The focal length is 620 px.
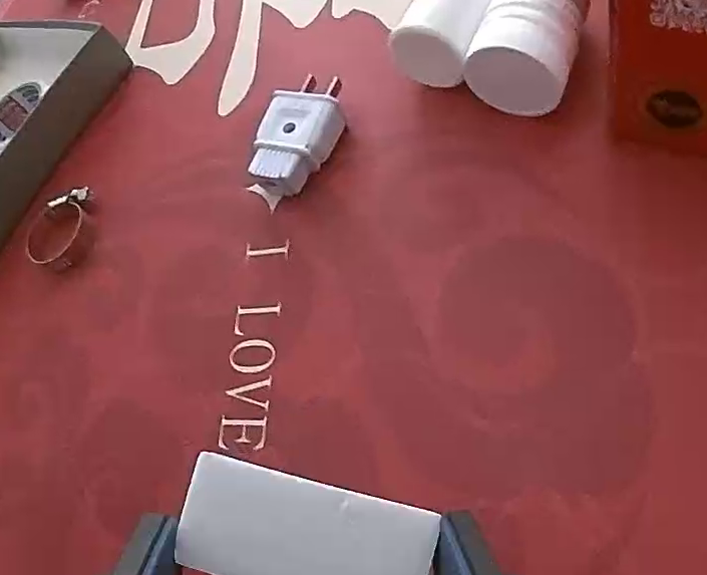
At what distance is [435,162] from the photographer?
0.236 m

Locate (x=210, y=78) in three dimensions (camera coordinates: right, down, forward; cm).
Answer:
(-7.2, -10.9, 30.2)

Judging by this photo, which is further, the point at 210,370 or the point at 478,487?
the point at 210,370

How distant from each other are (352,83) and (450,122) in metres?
0.054

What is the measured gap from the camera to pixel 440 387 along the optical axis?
19.6 cm

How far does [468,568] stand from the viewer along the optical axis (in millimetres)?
93

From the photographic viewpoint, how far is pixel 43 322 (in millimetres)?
263

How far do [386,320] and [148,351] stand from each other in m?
0.097

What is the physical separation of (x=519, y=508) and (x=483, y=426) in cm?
2.8

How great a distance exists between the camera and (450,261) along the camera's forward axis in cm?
21.5

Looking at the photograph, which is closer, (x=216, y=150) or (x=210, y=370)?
(x=210, y=370)

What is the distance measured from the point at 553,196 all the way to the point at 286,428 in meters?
0.126

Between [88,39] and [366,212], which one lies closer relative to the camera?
[366,212]

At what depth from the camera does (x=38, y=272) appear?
0.279m

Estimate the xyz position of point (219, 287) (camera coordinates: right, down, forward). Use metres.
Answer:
(-0.053, 0.000, 0.240)

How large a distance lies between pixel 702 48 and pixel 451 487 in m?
0.159

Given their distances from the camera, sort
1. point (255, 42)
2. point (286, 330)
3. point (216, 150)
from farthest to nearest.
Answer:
point (255, 42), point (216, 150), point (286, 330)

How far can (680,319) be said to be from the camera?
0.596 feet

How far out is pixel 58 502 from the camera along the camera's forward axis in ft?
0.719

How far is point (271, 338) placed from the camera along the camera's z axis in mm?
222

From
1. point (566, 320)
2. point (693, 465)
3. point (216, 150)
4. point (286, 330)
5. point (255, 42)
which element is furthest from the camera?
point (255, 42)

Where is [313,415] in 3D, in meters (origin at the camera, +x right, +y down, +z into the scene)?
(-0.013, 0.043, 0.205)
